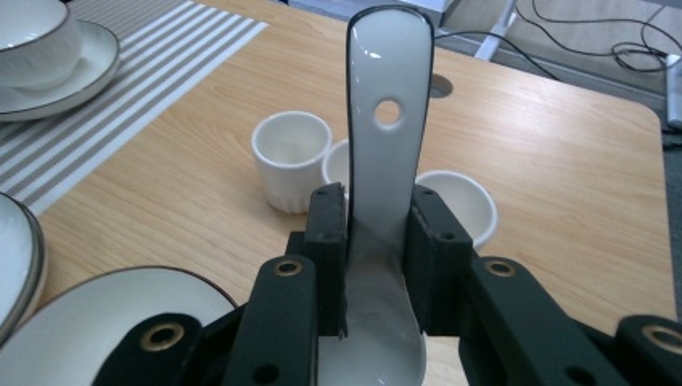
The distance from the camera to the white spoon at (x=386, y=151) is nine centimetres.
From the viewpoint, pixel (x=108, y=150) is farther than pixel (x=44, y=221) by approximately five centimetres.
In camera coordinates, pixel (x=624, y=41) has a depth of one hundred sixty-five centimetres.
From the look of it, pixel (x=97, y=98) is forty centimetres from the camera.
